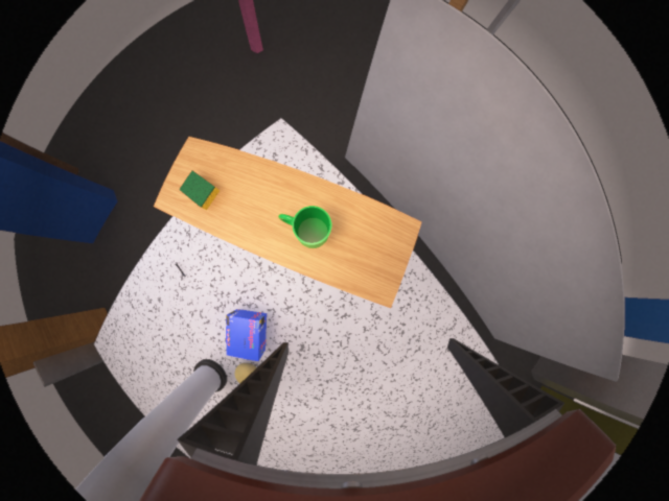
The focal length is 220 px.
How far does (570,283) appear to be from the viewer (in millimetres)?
421

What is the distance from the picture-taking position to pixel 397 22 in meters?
0.320

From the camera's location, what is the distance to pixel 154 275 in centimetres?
43.4

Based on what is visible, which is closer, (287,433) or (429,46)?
(429,46)

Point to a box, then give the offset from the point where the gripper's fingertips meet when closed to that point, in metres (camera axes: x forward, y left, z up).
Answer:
[246,334], offset (0.272, 0.194, -0.110)

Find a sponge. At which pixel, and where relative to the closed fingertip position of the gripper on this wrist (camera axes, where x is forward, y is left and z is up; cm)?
(199, 190), offset (31.2, 33.2, 19.3)

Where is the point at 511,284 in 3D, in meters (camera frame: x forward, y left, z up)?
(0.742, -0.785, -0.150)

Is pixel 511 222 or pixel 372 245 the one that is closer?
pixel 372 245

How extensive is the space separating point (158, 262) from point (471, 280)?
1.359 m

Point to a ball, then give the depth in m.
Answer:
[244, 371], 0.394 m

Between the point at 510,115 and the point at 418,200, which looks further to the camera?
the point at 418,200

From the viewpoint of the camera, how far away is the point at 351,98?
125.5 centimetres

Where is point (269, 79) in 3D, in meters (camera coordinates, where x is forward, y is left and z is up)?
(1.222, 0.481, 1.259)

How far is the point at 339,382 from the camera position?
1.495 feet

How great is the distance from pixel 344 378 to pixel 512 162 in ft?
2.293

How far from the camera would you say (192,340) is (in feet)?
1.421

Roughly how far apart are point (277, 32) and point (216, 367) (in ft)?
8.098

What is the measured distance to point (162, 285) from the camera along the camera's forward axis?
0.435 meters

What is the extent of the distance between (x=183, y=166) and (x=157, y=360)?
54.2cm

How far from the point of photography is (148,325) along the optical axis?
0.423 m

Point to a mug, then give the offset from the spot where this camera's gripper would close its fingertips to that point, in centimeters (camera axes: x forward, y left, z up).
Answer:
(309, 225), offset (35.7, 7.4, 10.8)
